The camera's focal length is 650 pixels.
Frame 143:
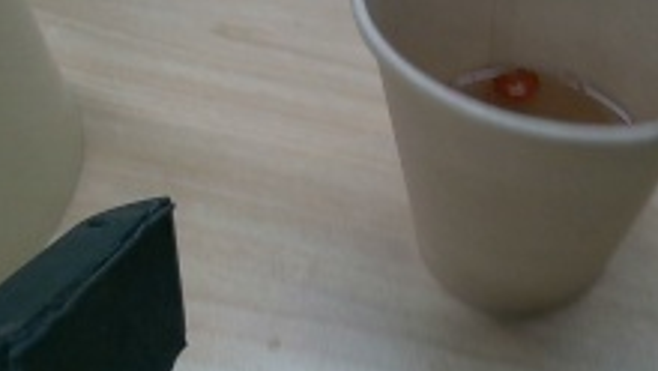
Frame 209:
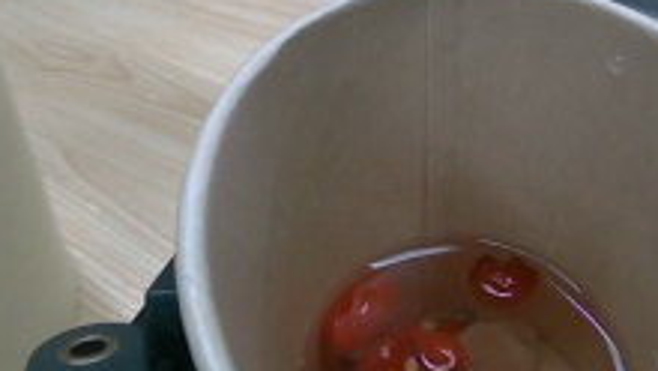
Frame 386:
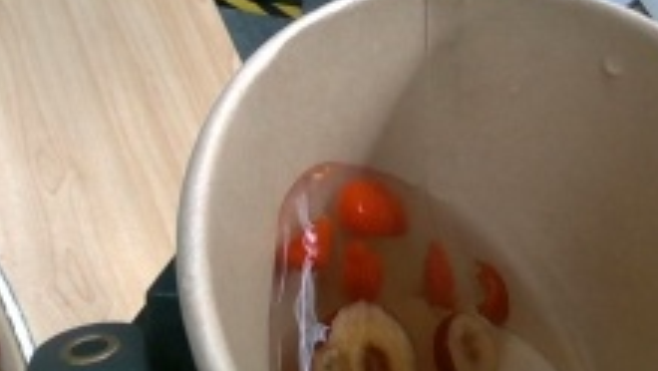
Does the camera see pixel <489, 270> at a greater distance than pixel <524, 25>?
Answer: yes
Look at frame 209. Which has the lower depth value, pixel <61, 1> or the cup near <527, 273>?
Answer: the cup near <527, 273>
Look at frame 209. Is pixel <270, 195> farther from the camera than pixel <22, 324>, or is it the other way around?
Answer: pixel <22, 324>
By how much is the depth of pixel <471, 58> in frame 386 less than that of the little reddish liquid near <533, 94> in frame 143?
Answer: 2.1 inches
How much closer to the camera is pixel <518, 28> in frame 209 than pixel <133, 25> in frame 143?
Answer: 5.8 inches
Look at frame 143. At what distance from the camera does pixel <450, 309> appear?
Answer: around 6.5 inches
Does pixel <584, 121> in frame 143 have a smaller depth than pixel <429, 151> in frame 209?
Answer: no
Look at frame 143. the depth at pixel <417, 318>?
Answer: around 6.5 inches
